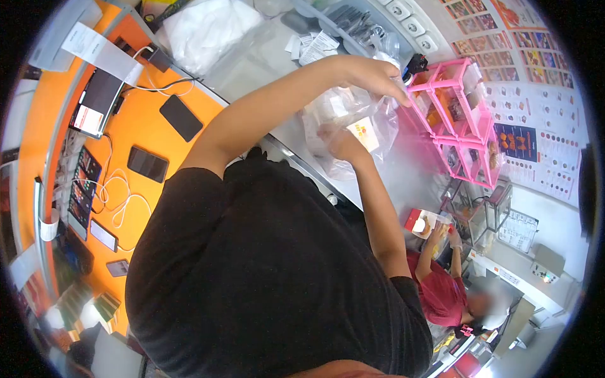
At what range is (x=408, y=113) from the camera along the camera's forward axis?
79.1 centimetres

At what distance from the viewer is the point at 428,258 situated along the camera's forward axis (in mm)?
830

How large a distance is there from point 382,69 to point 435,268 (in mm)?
943

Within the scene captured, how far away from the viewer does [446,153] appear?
0.855m

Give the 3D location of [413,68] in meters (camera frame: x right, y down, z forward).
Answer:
(0.464, -0.497, 0.594)

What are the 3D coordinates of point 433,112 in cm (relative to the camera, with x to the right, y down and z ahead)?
(67.3, -39.0, 77.2)

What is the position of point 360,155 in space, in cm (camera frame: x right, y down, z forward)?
(12.5, -7.4, 40.6)

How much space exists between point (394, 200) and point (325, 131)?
0.611m

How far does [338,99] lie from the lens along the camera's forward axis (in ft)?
1.675

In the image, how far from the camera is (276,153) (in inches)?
60.64

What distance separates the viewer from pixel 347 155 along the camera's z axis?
0.405m

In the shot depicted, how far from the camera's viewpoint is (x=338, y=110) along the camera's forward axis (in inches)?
20.02

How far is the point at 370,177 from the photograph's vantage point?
0.404 meters

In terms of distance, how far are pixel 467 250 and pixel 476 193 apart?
626 mm

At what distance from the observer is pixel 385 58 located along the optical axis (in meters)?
0.528

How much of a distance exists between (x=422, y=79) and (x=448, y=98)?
15.3 cm
